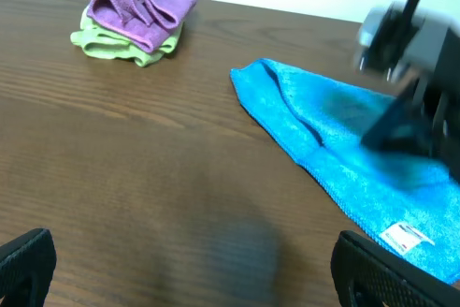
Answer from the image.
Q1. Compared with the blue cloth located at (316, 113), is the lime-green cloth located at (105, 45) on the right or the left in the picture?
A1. left

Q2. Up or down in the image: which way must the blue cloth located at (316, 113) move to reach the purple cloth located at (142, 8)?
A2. up

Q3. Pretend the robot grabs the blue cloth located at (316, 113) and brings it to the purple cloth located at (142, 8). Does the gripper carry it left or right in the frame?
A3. left

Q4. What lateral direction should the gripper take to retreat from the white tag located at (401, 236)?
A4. left

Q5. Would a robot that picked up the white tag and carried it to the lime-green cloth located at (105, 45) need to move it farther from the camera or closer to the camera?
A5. farther

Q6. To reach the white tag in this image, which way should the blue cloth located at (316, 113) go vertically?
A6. down

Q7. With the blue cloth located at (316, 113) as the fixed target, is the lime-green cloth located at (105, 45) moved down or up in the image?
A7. down

